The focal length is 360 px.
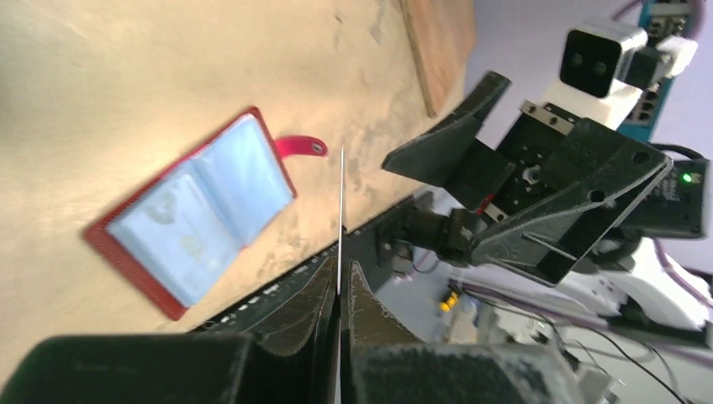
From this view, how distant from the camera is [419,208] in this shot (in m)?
0.634

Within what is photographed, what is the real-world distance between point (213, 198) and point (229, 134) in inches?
2.04

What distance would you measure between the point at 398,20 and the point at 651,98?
31.0 centimetres

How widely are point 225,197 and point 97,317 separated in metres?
0.118

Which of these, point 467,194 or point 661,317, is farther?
point 661,317

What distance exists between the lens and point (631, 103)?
25.5 cm

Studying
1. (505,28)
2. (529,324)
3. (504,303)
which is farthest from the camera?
(529,324)

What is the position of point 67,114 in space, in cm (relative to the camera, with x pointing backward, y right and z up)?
(-20.3, -16.7, 5.2)

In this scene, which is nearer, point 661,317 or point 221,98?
point 221,98

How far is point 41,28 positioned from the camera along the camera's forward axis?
0.187m

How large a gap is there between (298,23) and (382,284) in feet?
1.322

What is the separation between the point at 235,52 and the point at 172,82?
0.194 ft

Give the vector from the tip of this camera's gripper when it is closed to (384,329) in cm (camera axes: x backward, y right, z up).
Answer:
(7.1, 1.3, -0.2)

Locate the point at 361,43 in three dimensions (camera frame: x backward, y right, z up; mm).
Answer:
(-422, -1, 190)

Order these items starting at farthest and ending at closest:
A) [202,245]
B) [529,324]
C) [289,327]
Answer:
[529,324]
[202,245]
[289,327]

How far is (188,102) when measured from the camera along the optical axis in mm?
262

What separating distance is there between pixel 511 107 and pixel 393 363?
78.5cm

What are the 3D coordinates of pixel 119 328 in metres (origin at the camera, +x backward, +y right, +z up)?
(-0.253, -0.172, -0.087)

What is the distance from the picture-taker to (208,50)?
0.266 meters

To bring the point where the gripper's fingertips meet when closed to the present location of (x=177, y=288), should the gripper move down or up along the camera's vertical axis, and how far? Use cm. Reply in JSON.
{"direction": "down", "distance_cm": 3.9}

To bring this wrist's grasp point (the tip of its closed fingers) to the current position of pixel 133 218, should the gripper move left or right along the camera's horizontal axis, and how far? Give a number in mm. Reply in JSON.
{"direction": "left", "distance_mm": 141}

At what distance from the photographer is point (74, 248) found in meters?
0.219

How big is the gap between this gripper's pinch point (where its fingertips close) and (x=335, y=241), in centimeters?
31.9

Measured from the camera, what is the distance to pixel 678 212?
0.840ft

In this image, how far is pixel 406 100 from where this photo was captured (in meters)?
0.545

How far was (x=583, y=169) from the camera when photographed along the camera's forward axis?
23.2cm
